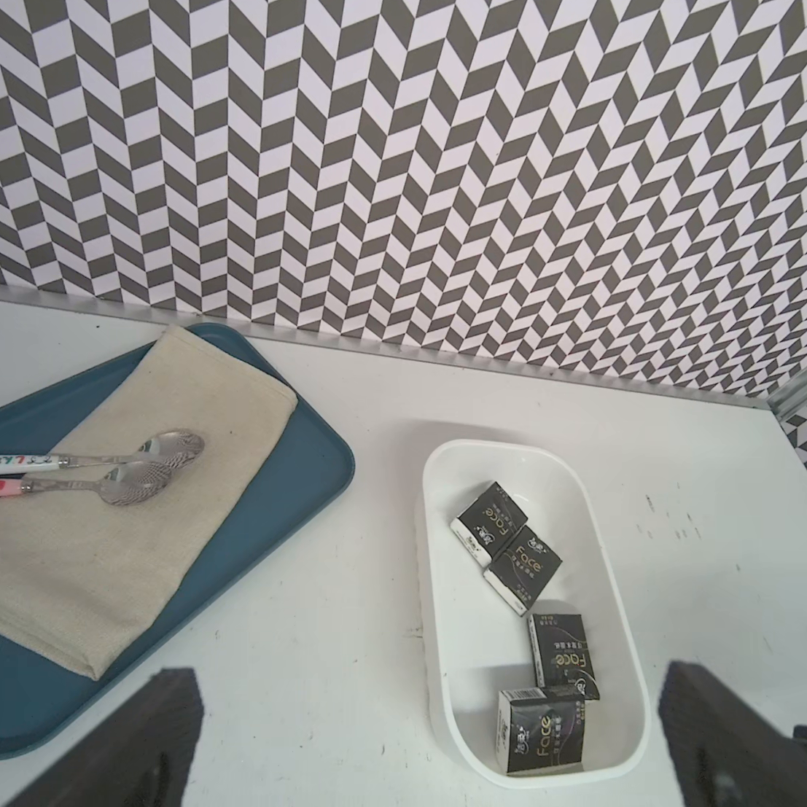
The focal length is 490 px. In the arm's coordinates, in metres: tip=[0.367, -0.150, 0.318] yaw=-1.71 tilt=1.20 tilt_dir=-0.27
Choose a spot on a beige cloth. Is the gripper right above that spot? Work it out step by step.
Beige cloth: at (66, 568)
Where the gripper would land: (242, 781)
Offset right in the picture ≈ -0.145 m
Offset up in the picture ≈ 0.112 m
Picture right, in the arm's axes = (cos(yaw), sin(yaw)) = (cos(-1.71), sin(-1.71)) = (-0.139, -0.990)
Picture up, in the arm's axes = (-sin(yaw), cos(yaw)) = (0.990, -0.139)
Move = offset right × picture right + offset up × picture up = -0.145 × (-0.139, -0.990) + 0.112 × (0.990, -0.139) = (0.131, 0.128) m
Goal = tip + move = (0.367, -0.150) + (0.131, 0.128) = (0.498, -0.022) m
Distance to move = √(0.131² + 0.128²) = 0.183 m
Lined up (within 0.02 m)? 0.183 ≥ 0.02, so no
